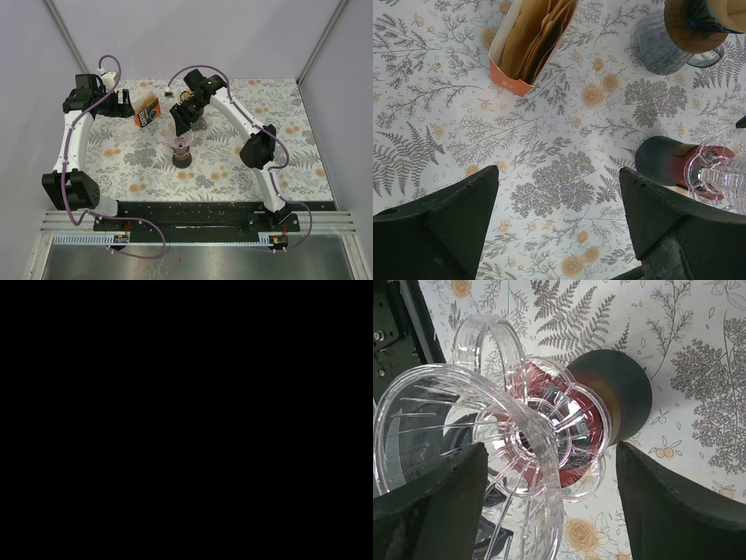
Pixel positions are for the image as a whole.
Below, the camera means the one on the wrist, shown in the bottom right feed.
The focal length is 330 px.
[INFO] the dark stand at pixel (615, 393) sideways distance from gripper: Right by 4.9 centimeters
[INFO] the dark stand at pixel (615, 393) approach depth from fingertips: 8.6 centimeters
